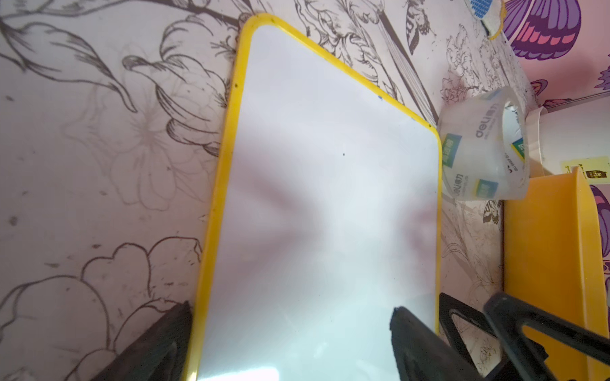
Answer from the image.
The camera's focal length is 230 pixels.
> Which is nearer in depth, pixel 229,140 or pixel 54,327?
pixel 54,327
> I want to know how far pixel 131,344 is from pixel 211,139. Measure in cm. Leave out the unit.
7.7
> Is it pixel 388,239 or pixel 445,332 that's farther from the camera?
pixel 445,332
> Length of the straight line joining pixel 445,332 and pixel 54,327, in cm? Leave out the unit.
26.2
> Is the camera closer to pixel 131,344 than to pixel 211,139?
yes
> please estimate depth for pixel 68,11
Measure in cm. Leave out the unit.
7.3
